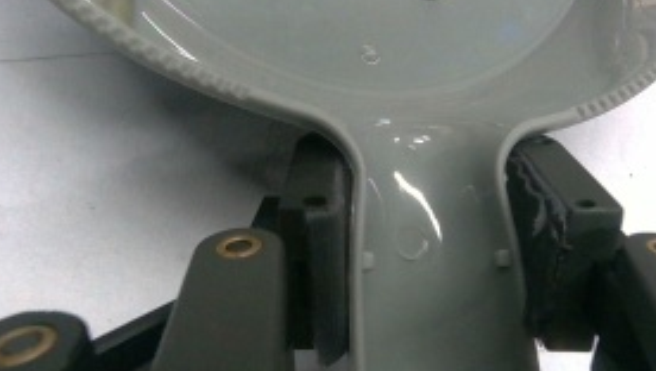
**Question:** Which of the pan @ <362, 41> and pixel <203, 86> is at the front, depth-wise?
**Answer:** Pixel <203, 86>

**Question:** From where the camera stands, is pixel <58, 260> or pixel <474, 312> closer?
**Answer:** Pixel <474, 312>

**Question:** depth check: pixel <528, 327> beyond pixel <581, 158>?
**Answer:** No

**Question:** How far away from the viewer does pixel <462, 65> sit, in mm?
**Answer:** Around 121 mm

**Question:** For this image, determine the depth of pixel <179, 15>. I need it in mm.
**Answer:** Around 112 mm

